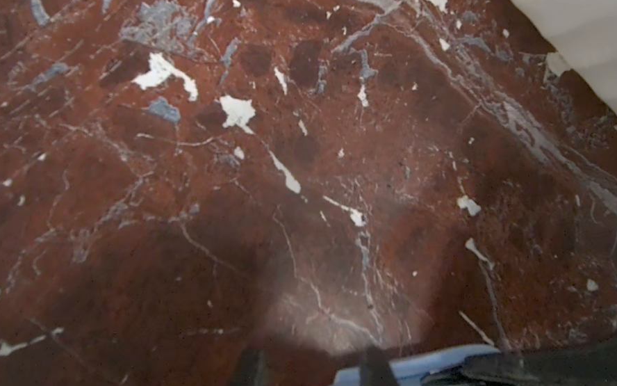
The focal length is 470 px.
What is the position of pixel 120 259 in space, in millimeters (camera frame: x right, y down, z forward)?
(-48, 15, 125)

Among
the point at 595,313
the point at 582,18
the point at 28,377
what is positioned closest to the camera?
the point at 28,377

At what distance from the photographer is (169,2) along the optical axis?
0.425ft

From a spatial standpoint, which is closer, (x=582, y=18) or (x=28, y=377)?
(x=28, y=377)

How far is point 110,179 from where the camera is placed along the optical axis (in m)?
0.124

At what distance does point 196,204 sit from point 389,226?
0.059m

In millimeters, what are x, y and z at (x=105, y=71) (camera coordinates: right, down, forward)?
(-55, -31, 124)

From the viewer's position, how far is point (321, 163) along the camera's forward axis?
0.142 meters

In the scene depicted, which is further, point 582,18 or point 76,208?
point 582,18

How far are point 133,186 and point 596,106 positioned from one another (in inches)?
6.65

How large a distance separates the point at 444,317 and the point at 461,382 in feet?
0.064

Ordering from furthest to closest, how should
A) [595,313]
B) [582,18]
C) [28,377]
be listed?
1. [595,313]
2. [582,18]
3. [28,377]

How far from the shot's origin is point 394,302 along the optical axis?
147 millimetres

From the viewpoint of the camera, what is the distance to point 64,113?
12.1 centimetres

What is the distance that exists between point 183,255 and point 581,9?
13.9 cm

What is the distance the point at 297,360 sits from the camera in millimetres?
138

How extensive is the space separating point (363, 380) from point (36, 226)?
8.6cm

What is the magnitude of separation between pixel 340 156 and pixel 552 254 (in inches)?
3.31

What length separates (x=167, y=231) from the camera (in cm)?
12.8

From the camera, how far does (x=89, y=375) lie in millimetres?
122

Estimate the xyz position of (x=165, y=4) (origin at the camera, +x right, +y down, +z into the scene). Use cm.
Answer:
(-4.1, -5.1, 12.9)

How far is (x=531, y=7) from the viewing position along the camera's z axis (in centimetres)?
15.6
